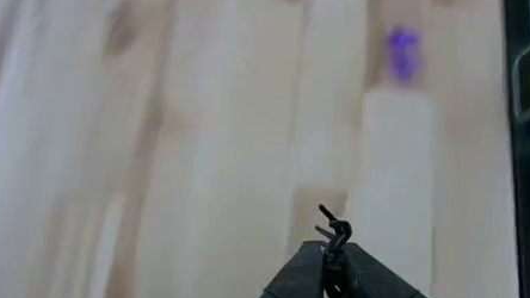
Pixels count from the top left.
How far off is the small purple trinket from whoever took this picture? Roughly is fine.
26 centimeters, roughly.
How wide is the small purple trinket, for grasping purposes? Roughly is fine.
That'd be about 2 centimeters.
